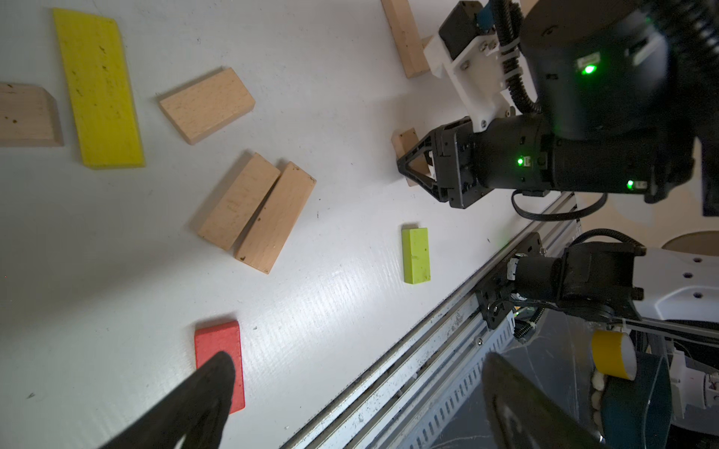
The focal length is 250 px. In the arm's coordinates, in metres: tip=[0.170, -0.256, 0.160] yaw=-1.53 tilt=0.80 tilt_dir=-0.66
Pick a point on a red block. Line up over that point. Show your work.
Red block: pixel (215, 339)
Spot straight below the gripper: (266, 303)
Gap right in the picture: about -0.037 m
Gap up in the picture: about -0.018 m
Picture right, in the arm's axes = (cos(yaw), sin(yaw)) = (cos(-1.53), sin(-1.53)) = (0.041, -0.999)
Picture up, in the arm's axes = (-sin(yaw), cos(yaw)) = (0.999, 0.041)
Move = gap right * picture right + gap up * picture up = -0.037 * (0.041, -0.999) + (-0.018) * (0.999, 0.041) = (-0.019, 0.036) m
Target = tip + move = (0.170, -0.256) + (-0.019, 0.036) = (0.151, -0.220) m
Length of the move = sqrt((-0.019)^2 + 0.036^2) = 0.041 m
Lined up before moving (within 0.02 m)? 0.041 >= 0.02, so no
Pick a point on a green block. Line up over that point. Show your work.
Green block: pixel (415, 240)
Spot straight below the gripper: (266, 303)
Gap right in the picture: about 0.159 m
Gap up in the picture: about 0.053 m
Picture right, in the arm's axes = (cos(yaw), sin(yaw)) = (cos(-1.53), sin(-1.53)) = (0.041, -0.999)
Picture up, in the arm's axes = (-sin(yaw), cos(yaw)) = (0.999, 0.041)
Move = gap right * picture right + gap up * picture up = 0.159 * (0.041, -0.999) + 0.053 * (0.999, 0.041) = (0.059, -0.157) m
Target = tip + move = (0.170, -0.256) + (0.059, -0.157) = (0.229, -0.413) m
Length of the move = sqrt(0.059^2 + (-0.157)^2) = 0.168 m
Lined up before moving (within 0.02 m)? 0.168 >= 0.02, so no
